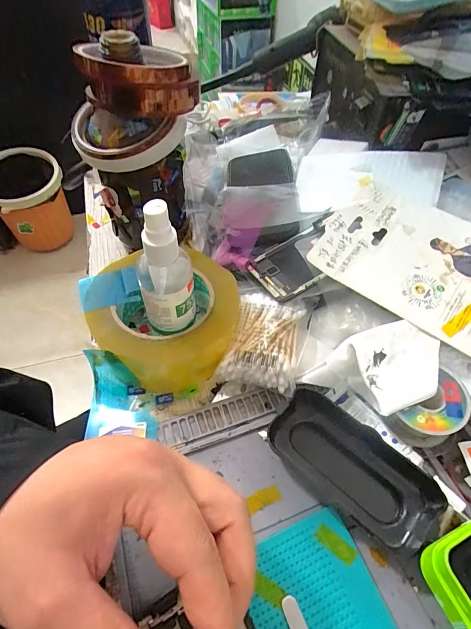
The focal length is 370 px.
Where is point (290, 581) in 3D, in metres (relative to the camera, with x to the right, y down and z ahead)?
(0.032, 0.156, 0.216)

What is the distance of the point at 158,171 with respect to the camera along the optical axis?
316 millimetres

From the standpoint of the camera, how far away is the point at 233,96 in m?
1.015

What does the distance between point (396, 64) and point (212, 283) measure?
0.903ft

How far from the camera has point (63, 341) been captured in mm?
1195

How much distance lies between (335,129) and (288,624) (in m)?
0.526

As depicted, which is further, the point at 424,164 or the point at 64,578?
the point at 424,164

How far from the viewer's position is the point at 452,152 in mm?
407

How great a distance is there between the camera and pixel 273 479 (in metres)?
0.255

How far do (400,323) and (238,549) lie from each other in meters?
0.198

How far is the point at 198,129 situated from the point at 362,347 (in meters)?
0.429

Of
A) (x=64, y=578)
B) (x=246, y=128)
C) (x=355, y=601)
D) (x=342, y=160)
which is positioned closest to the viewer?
(x=64, y=578)

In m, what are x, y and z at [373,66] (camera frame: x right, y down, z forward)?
(0.134, -0.240, 0.358)

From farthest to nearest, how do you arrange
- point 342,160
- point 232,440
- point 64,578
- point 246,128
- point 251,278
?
1. point 246,128
2. point 342,160
3. point 251,278
4. point 232,440
5. point 64,578

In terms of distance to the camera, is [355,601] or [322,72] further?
[322,72]

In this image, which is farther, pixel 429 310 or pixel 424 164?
pixel 424 164

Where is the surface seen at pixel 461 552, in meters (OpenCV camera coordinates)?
(0.116, 0.122, 0.189)

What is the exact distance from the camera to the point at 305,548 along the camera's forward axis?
0.225 m

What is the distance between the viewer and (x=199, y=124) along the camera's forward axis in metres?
0.541

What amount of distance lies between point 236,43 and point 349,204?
1812mm

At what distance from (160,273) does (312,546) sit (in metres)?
0.196

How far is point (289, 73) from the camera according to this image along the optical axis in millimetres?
1368

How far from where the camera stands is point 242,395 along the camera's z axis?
291mm
